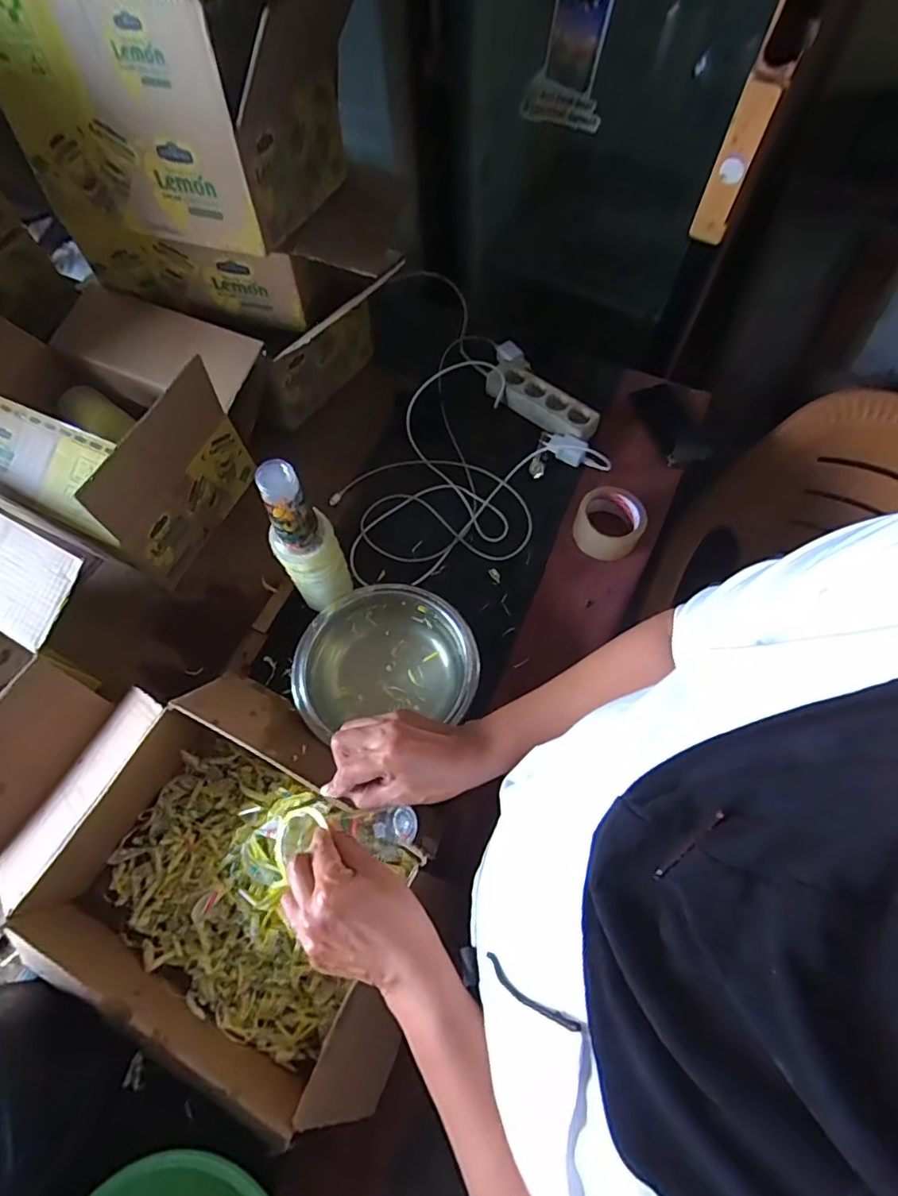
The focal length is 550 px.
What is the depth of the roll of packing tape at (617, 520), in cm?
81.9
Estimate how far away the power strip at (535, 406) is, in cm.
92.7
